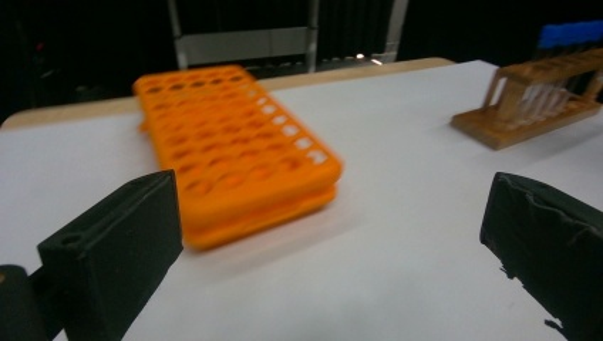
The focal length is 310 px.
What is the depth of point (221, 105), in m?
0.304
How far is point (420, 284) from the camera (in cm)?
20.7
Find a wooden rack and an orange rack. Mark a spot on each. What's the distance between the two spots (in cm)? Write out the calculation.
Wooden rack: at (529, 107), depth ≈ 36.0 cm
Orange rack: at (235, 159), depth ≈ 23.1 cm
Difference across the image ≈ 32.4 cm
Depth difference = 36.0 - 23.1 = 12.9 cm
Straight-line distance = √(difference across the image² + depth difference²) = √(32.4² + 12.9²) = 34.9 cm
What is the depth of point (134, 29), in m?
1.364
